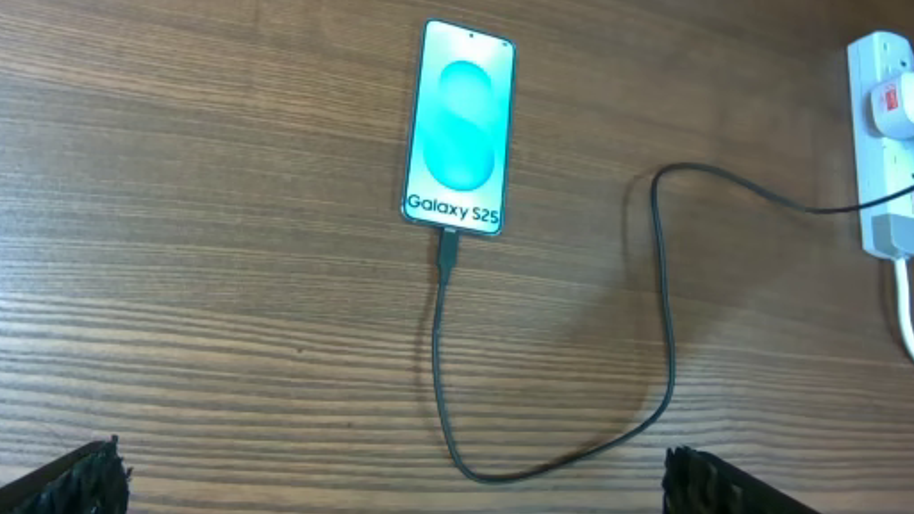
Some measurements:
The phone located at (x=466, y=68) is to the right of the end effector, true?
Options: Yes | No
Yes
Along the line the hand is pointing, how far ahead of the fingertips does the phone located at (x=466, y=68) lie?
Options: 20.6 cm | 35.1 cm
35.1 cm
